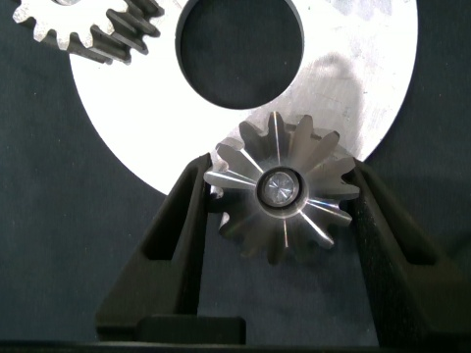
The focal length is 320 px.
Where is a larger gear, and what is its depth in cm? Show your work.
Location: (96, 28)
Opposite edges: (33, 31), (158, 31)
Apparent span = 158 - 33 = 125 px
Real span ≈ 4.2 cm
Distance = focal length * real span / apparent span = 320 * 4.2 / 125 = 10.8 cm
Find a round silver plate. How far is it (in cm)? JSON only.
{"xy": [159, 126], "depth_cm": 13.5}
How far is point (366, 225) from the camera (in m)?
0.096
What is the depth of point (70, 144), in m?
0.142
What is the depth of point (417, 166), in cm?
14.0
